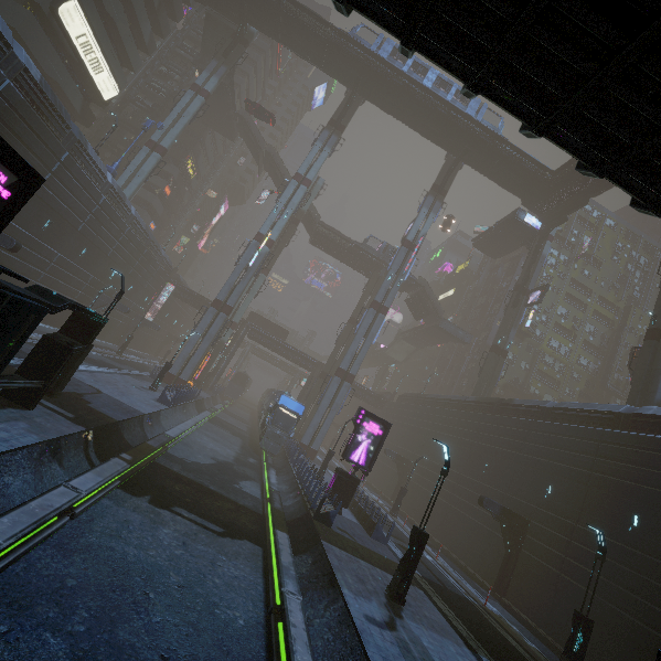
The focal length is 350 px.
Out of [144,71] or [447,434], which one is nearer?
[447,434]

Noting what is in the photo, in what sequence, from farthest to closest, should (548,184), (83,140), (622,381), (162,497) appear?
(622,381) → (548,184) → (83,140) → (162,497)

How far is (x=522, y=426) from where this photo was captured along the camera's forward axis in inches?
1122

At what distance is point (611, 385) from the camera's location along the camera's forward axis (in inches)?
2279

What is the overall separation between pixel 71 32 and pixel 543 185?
5187 cm

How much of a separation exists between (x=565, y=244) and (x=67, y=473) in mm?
73124

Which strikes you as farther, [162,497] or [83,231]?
[83,231]

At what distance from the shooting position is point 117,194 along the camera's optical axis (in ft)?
105

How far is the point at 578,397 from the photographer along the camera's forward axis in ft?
198

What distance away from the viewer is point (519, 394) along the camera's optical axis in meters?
56.4

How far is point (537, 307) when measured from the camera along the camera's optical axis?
57.7 m

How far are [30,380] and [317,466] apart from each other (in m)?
28.3

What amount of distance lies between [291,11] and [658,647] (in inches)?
2243

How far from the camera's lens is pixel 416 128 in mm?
44400

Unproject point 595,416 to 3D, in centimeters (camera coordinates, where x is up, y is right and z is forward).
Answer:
(-575, 1771, 2381)

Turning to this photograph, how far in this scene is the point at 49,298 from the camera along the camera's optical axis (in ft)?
34.1

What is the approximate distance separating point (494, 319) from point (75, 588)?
63638mm

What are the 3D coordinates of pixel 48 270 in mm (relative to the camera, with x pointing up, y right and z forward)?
(4818, -22832, 28322)

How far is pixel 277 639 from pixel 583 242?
7568cm

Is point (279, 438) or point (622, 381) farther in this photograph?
point (622, 381)

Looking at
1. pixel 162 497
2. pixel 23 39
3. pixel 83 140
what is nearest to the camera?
pixel 162 497

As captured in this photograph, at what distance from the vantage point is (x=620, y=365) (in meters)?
59.1

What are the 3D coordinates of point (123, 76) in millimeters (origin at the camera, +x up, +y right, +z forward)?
(29177, -23841, 40094)
